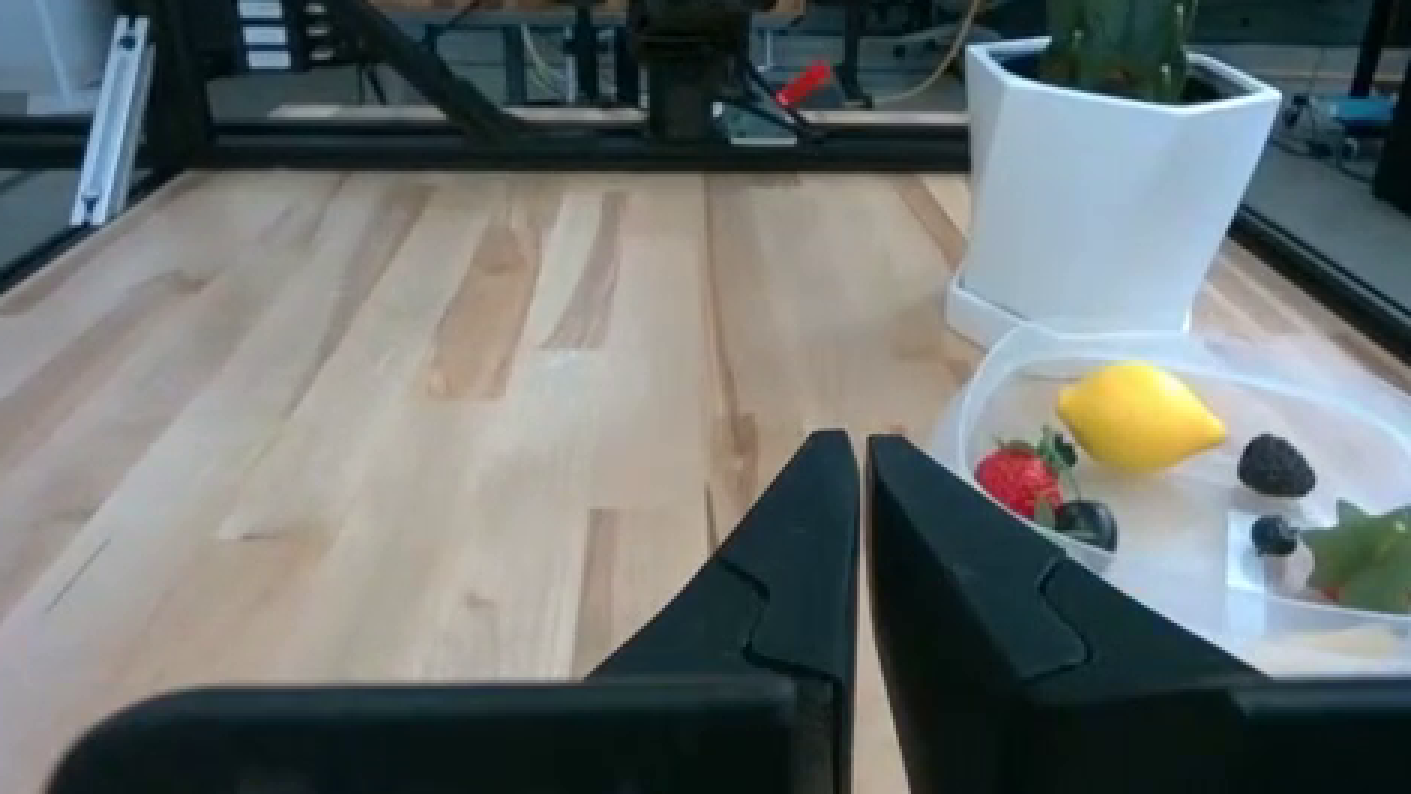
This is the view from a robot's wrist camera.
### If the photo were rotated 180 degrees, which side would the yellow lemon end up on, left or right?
left

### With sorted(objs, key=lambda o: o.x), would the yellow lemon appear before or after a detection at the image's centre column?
after

